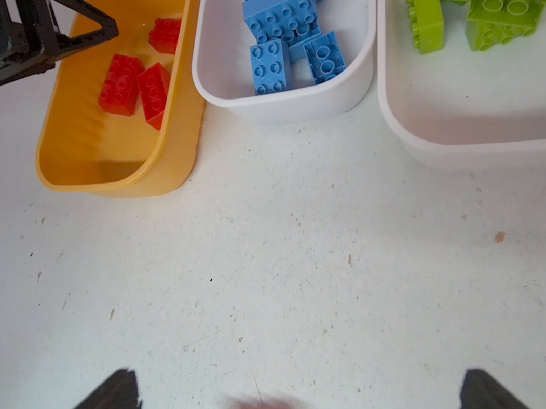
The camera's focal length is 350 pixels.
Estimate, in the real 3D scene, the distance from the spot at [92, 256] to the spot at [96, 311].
around 0.057 meters
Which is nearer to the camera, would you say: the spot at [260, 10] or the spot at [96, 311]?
the spot at [260, 10]
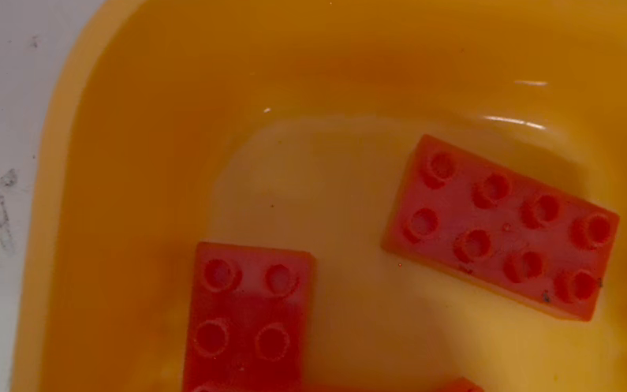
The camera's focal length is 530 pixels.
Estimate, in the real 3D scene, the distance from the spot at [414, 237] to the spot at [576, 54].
around 0.062 meters
